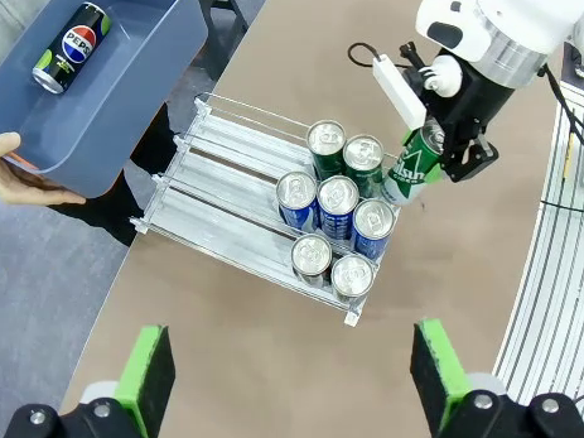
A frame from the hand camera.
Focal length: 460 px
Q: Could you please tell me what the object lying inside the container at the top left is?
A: It is a black Pepsi can with green accents.
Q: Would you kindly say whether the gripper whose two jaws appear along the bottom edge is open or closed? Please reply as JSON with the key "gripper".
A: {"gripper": "open"}
Q: What's the as-the-crow-flies distance from the point at column 210, row 181 to the tub at column 146, row 61 in mm? Number only.
A: 271
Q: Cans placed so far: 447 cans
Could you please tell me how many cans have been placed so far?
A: 447 cans
Q: Camera-wise, the point at column 210, row 181 or point column 312, row 250, which is closer?
A: point column 312, row 250
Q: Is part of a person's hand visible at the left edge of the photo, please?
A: Yes, it is.
Q: hey which is further back, the tub at column 146, row 61 or point column 273, row 408
A: point column 273, row 408
